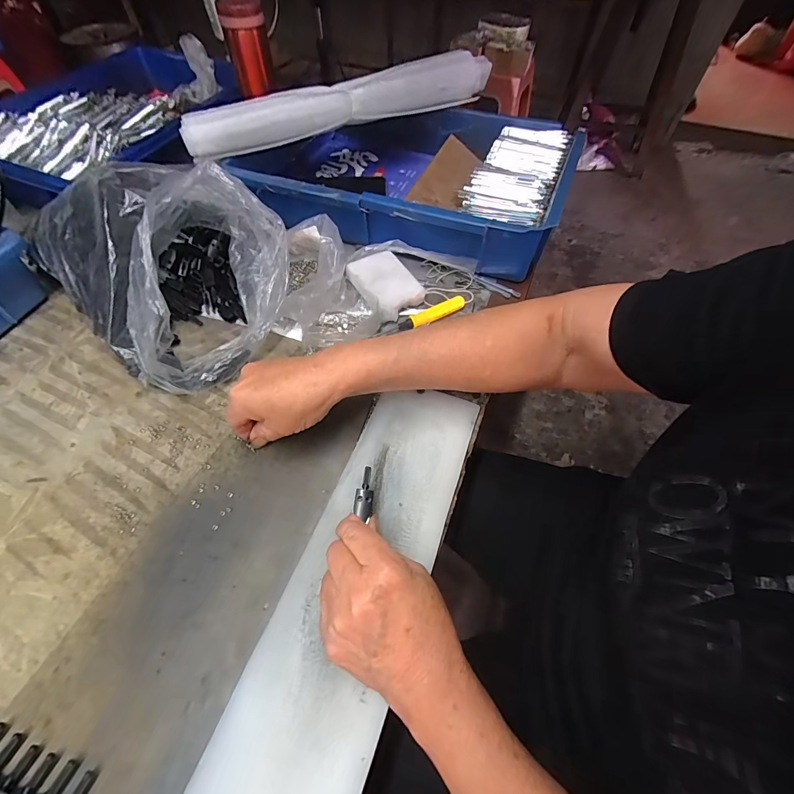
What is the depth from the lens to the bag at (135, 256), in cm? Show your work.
Edge pixels: (86, 171), (252, 357)
Actual size parallel to the image plane ≈ 26.6 cm
Size in the image = √((252 - 86)² + (357 - 171)²) = 249 px
Focal length ≈ 380 px
Depth = focal length · actual size / size in the image = 380 · 26.6 / 249 = 40.6 cm
